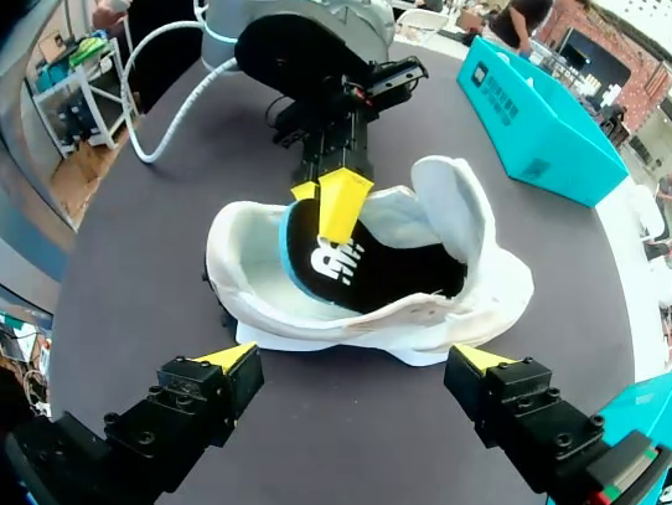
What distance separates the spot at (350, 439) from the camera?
180 millimeters
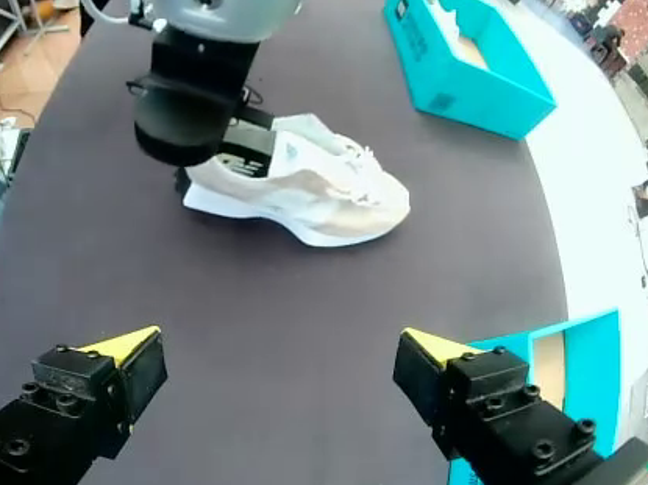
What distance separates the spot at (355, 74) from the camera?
544 millimeters
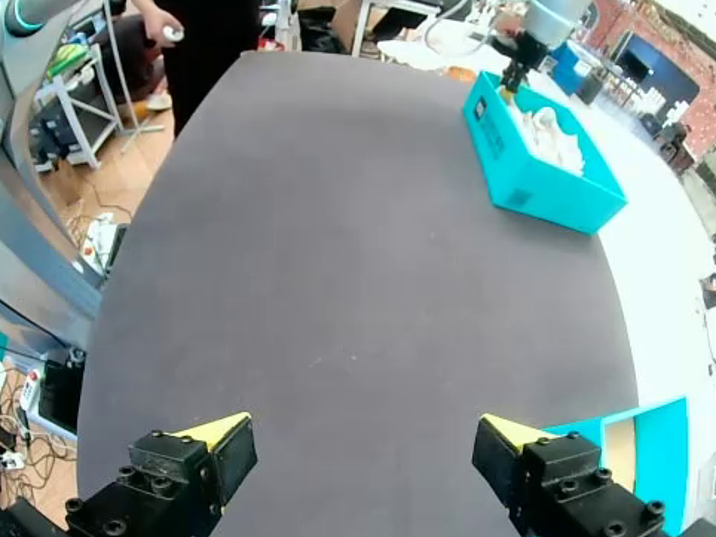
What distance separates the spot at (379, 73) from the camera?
777 millimeters
